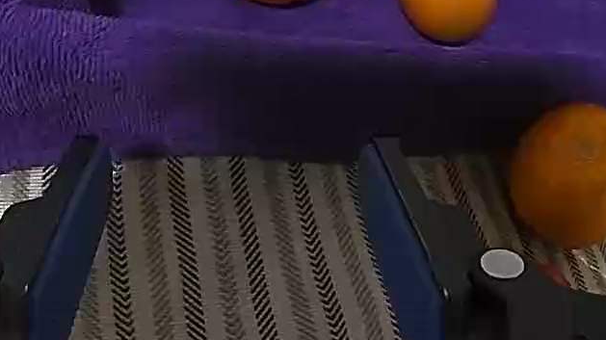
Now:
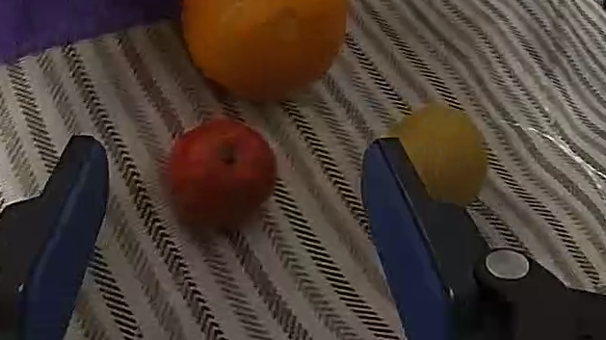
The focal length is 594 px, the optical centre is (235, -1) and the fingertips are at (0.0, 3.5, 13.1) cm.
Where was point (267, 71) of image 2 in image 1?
[581, 228]
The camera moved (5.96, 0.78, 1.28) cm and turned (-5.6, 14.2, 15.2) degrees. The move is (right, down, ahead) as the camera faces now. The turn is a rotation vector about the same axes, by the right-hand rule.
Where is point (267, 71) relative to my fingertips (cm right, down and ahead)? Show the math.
Match in image 1: (581, 228)
Lens distortion: too large to triangulate
Estimated depth: about 14.0 cm
Right of the camera = (x - centre x) * depth / focal length = (267 - 235) * 14.0 / 594 = 0.8 cm
Down from the camera = (y - centre y) * depth / focal length = (71 - (-1)) * 14.0 / 594 = 1.7 cm
Offset = (right, down, depth) - fingertips = (0.8, 1.7, 14.0) - (0.0, 3.5, 13.1) = (0.8, -1.8, 0.9) cm
Between the fingers? maybe
